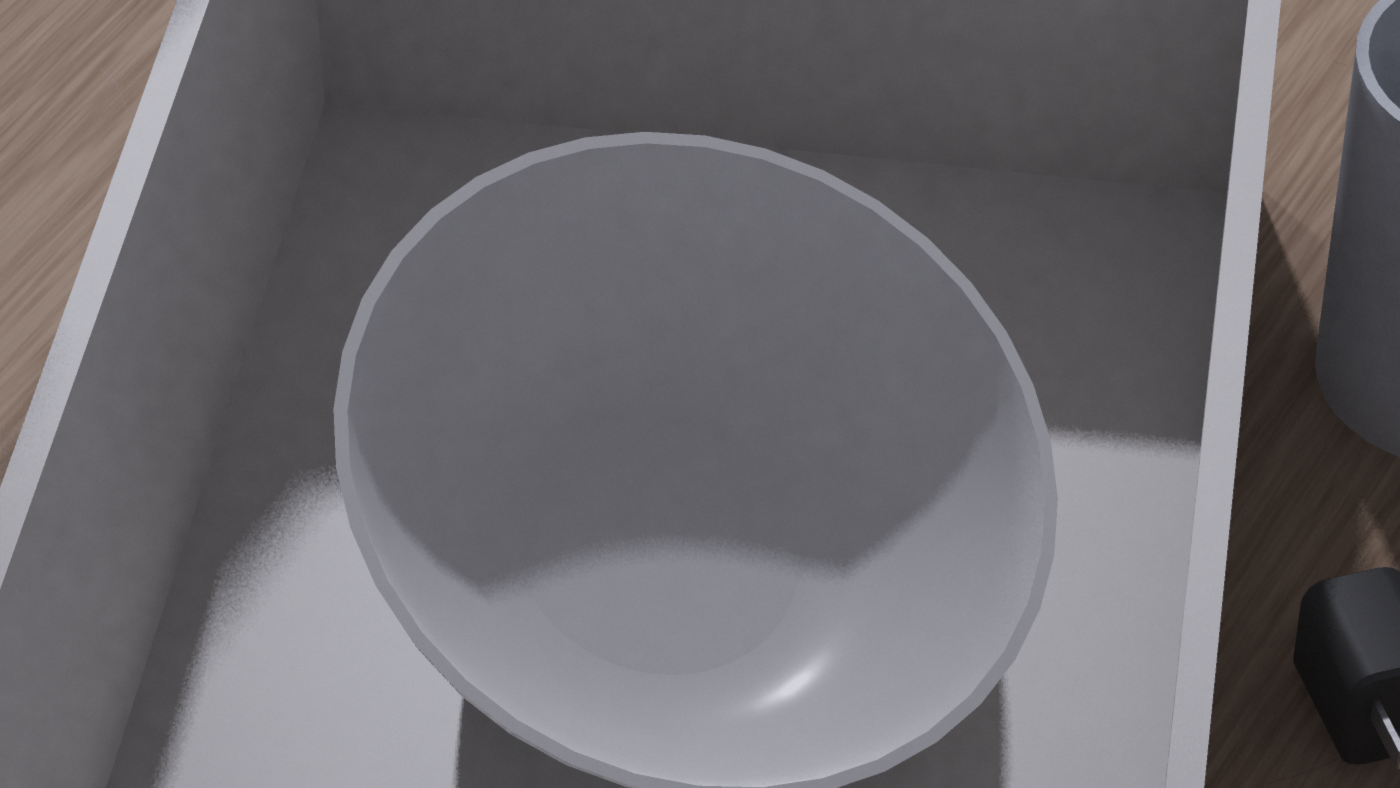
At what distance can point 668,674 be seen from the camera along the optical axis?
99.4 cm

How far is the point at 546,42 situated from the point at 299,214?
0.08 m

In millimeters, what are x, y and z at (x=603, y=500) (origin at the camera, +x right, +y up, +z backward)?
(-22, -24, -1010)

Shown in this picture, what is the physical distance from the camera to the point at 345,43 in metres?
1.21

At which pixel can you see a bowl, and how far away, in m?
(695,465), 1.020 m

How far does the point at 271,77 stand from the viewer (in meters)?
1.15

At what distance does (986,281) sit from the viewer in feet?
3.85

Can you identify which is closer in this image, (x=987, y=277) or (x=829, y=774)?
(x=829, y=774)

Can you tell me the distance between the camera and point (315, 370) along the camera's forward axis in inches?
45.34

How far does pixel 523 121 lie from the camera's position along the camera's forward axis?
121.8cm

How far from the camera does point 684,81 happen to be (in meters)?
1.20

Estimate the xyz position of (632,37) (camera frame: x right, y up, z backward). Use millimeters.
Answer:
(-18, 94, -1190)

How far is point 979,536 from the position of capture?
39.44 inches

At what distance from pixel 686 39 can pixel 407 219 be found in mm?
88

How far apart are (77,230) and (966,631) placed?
318 millimetres

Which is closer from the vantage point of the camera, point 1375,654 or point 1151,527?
point 1375,654

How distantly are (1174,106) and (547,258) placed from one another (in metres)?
0.23

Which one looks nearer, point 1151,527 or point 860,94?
point 1151,527
